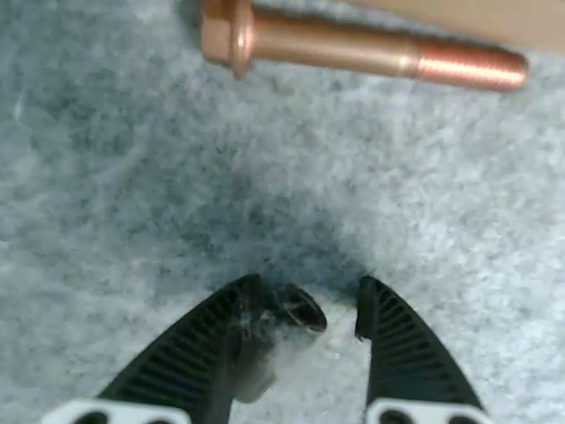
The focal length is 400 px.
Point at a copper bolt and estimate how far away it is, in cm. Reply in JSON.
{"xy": [240, 31], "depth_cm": 8.3}
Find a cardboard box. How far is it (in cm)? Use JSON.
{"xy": [523, 24], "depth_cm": 9.3}
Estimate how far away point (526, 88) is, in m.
0.098
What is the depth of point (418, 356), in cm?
8.9
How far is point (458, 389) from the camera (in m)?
0.080
